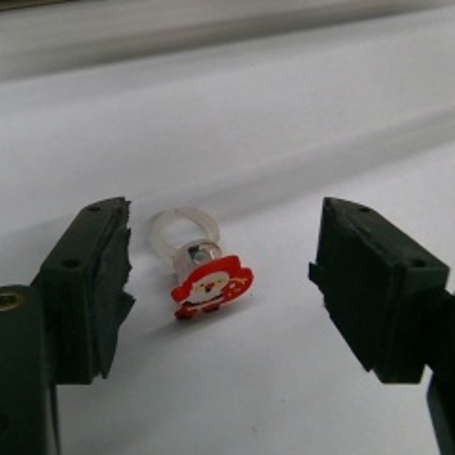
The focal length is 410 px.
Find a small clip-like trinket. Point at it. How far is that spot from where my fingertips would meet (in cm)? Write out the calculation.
Where the fingertips would meet: at (230, 255), depth ≈ 11.4 cm
Small clip-like trinket: at (217, 279), depth ≈ 11.0 cm
Forward = object depth − fingertip depth = 11.0 − 11.4 = -0.4 cm
Right of the fingertips ≈ -0.4 cm
Down from the fingertips ≈ 0.6 cm
Straight-line distance = √(forward² + right² + down²) = √((-0.4)² + (-0.4)² + 0.6²) = 0.8 cm
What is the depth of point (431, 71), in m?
0.193
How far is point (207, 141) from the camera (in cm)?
14.8
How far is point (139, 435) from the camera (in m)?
0.109
